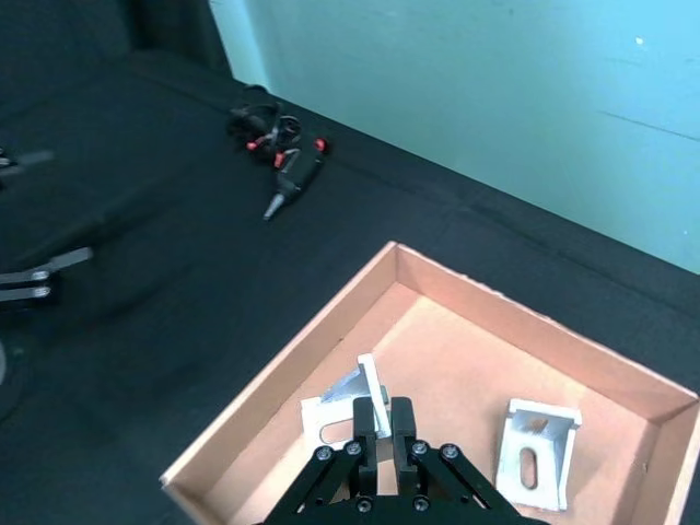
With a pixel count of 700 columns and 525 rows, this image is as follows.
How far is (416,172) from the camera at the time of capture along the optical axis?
0.417 m

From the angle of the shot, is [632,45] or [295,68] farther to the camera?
[295,68]

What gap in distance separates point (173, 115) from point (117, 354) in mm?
327

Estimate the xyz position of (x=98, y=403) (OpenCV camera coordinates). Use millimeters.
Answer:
(-166, 93, 284)

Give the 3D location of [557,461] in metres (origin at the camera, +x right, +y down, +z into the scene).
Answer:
(0.113, 0.107, 0.231)

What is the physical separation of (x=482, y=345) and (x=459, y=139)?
522 mm

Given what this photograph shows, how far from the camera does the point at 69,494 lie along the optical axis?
248 mm

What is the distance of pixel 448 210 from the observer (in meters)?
0.379

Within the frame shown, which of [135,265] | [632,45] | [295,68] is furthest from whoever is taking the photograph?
[295,68]

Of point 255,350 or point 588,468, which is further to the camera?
point 255,350

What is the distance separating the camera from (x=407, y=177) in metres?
0.413

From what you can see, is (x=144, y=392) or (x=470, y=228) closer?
(x=144, y=392)

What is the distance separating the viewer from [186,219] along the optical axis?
397mm

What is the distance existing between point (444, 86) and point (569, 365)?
0.544 m

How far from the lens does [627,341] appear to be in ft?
0.948

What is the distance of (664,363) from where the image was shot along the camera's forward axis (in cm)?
27.8

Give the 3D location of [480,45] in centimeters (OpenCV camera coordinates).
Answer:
(18.5, -30.8, 60.3)

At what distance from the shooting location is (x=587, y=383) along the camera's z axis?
26.8cm

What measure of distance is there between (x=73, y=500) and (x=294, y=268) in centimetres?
20.4

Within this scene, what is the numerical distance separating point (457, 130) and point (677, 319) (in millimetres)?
503

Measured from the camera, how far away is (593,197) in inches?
24.76

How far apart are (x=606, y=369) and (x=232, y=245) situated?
290 mm

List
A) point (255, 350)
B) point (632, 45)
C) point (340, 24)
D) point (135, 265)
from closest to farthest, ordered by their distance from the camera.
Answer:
point (255, 350), point (135, 265), point (632, 45), point (340, 24)
